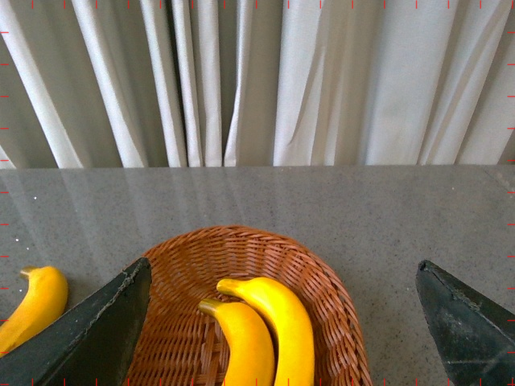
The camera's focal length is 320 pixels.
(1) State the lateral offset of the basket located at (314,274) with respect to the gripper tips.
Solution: From here, 49 millimetres to the right.
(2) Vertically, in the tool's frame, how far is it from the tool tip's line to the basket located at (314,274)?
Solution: Offset is 163 millimetres down.
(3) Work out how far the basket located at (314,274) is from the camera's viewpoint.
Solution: Somewhere near 328 millimetres.
